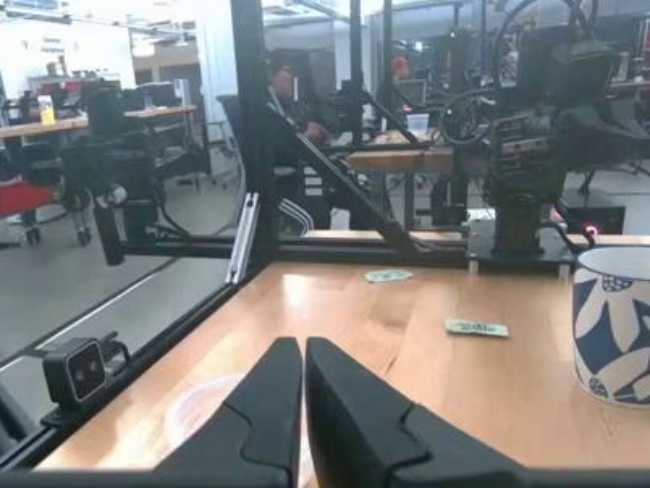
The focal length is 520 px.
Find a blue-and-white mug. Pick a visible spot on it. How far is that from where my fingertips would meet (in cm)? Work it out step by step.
Where the fingertips would meet: at (306, 368), depth: about 10.9 cm
Blue-and-white mug: at (642, 286), depth: about 35.7 cm
Ahead = object depth - fingertip depth = 35.7 - 10.9 = 24.8 cm
Right of the fingertips: about 25.6 cm
Down from the fingertips: about -1.4 cm
Distance = sqrt(ahead^2 + right^2 + down^2) = sqrt(24.8^2 + 25.6^2 + (-1.4)^2) = 35.7 cm
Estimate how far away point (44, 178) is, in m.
4.074
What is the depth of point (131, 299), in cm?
303.4
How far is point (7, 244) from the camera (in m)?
4.549
